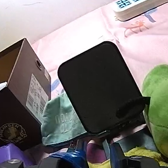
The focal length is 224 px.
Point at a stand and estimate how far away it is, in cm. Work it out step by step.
Location: (101, 89)
Edges: (73, 108), (132, 77)
Apparent span = sqrt((132 - 73)^2 + (108 - 77)^2) = 67 px
Physical span: about 7.1 cm
Depth = focal length * physical span / apparent span = 224 * 7.1 / 67 = 23.7 cm
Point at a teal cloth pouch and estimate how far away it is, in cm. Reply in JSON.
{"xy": [62, 121], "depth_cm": 33.0}
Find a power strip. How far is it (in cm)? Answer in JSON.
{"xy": [146, 0], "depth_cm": 53.2}
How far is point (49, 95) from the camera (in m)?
0.439
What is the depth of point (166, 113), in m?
0.190
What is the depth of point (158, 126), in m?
0.199
